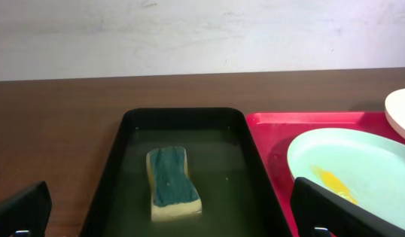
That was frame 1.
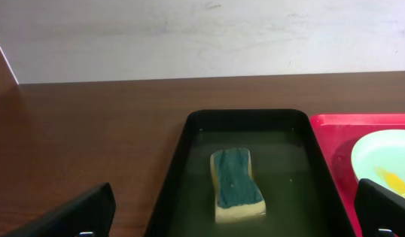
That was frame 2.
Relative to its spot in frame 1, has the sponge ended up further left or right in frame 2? right
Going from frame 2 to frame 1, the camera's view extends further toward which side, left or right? right
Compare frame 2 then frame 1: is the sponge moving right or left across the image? left
